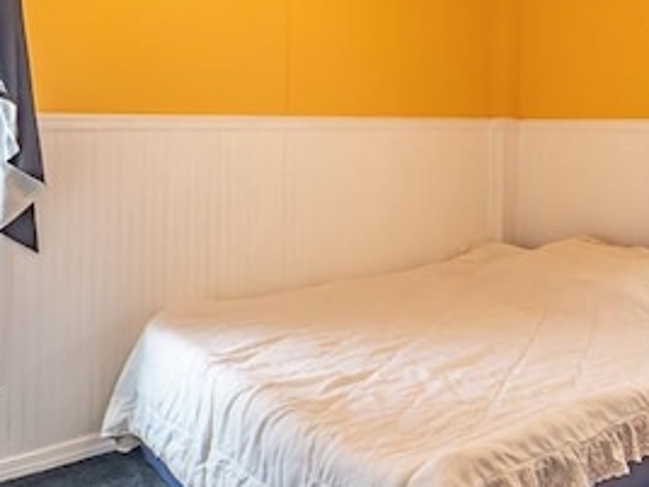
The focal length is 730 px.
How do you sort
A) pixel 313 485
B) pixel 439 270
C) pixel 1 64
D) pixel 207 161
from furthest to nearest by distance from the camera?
pixel 439 270 → pixel 207 161 → pixel 1 64 → pixel 313 485

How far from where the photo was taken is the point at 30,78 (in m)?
2.51

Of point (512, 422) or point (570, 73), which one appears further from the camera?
point (570, 73)

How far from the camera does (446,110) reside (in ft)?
12.8

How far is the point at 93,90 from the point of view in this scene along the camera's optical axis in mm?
2746

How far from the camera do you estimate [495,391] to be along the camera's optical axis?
2084mm

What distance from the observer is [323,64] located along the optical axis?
3.38 m

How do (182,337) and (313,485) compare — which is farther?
(182,337)

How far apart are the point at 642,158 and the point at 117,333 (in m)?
2.56

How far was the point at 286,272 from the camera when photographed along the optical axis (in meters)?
3.37

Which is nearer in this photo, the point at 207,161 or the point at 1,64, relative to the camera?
the point at 1,64

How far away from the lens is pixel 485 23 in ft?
13.2

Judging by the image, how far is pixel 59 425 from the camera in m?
2.87

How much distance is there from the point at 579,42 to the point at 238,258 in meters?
2.13

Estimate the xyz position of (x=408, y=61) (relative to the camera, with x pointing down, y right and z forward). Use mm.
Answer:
(-957, 441, 3710)

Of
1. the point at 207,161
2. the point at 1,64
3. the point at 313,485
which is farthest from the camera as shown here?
the point at 207,161

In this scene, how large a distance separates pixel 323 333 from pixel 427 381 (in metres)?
0.55

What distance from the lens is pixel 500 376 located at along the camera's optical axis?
2204mm

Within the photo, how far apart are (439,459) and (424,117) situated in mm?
2465

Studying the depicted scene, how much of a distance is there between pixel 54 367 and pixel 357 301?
3.85 feet

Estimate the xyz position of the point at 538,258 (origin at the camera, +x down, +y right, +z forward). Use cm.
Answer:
(5, 104, 351)

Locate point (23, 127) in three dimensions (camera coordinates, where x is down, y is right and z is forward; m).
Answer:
(-0.40, -1.01, 2.48)

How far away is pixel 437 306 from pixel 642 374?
0.99 meters
